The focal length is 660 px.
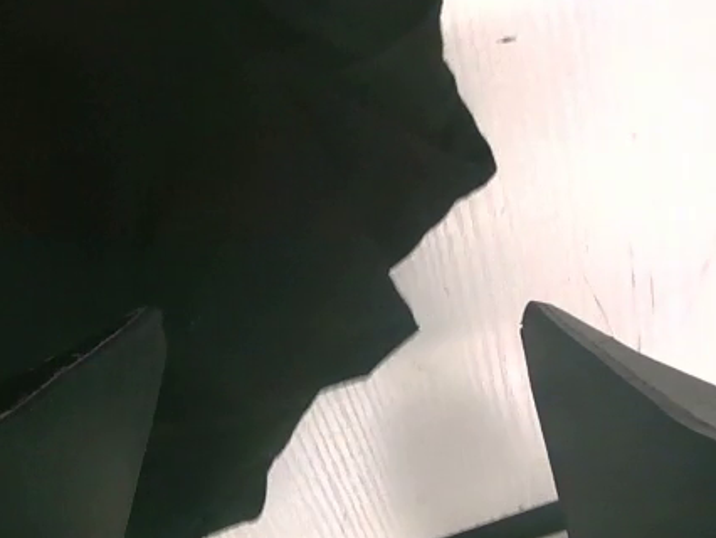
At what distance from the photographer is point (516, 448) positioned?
26.0 cm

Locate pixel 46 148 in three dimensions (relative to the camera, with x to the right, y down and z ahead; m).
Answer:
(-0.083, -0.032, 0.175)

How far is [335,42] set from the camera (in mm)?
183

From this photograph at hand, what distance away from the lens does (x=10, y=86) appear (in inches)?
6.60

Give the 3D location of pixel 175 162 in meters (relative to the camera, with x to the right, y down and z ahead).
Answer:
(-0.050, -0.030, 0.183)

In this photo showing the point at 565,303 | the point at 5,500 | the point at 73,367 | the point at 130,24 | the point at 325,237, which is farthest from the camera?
the point at 565,303

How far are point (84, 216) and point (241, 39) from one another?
0.212 ft

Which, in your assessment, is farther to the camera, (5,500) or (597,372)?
(597,372)

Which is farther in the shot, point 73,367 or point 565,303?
point 565,303

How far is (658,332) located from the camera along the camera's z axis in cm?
24.9

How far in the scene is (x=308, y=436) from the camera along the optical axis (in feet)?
0.810

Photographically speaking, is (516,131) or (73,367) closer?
(73,367)

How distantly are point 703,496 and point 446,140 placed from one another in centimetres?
13.8

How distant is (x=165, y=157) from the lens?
7.16 inches

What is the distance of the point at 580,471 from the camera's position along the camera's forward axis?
4.70 inches

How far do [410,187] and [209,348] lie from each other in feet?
0.255

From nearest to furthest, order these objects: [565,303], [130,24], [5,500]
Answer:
1. [5,500]
2. [130,24]
3. [565,303]

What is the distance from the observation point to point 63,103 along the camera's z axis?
6.76 inches

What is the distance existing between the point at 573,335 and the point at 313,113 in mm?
99

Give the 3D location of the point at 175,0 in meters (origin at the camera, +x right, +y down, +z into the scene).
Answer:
(-0.048, -0.071, 0.172)

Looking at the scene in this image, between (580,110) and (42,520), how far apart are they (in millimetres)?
186

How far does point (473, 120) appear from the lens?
0.674 ft

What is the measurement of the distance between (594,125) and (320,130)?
0.091 m
